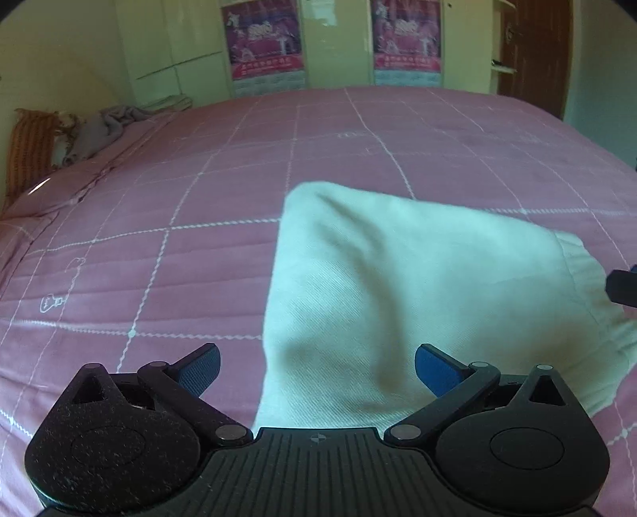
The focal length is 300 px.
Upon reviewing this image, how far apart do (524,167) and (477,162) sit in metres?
0.093

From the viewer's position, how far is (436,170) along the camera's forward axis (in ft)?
1.243

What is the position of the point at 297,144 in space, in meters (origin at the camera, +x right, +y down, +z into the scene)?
(-0.038, -0.235, 0.493)

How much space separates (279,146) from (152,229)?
0.271 meters

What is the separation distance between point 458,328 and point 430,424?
0.147 metres

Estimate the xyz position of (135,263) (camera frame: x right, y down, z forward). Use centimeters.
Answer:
(-22.1, -1.7, 31.3)

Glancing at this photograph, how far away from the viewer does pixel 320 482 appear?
47 mm

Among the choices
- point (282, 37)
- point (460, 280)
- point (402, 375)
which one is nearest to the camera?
point (402, 375)

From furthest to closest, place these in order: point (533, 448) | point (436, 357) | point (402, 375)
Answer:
point (402, 375)
point (436, 357)
point (533, 448)

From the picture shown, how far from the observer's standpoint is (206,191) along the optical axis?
0.395m

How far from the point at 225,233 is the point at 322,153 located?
0.715 feet

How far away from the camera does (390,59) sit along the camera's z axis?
1221 millimetres

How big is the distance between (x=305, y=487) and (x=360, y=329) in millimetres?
146

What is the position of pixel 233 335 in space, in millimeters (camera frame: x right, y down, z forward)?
(-71, 48, 240)

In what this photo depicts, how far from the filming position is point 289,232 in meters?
0.264

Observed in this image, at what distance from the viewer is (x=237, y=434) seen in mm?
61

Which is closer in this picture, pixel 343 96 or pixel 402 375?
pixel 402 375

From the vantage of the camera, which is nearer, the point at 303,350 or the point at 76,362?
the point at 303,350

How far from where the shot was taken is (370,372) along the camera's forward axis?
0.170m

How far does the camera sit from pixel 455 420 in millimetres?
67

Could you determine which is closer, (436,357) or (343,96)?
(436,357)

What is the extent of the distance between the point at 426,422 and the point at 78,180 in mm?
827

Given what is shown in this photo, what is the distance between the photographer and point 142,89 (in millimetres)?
1218
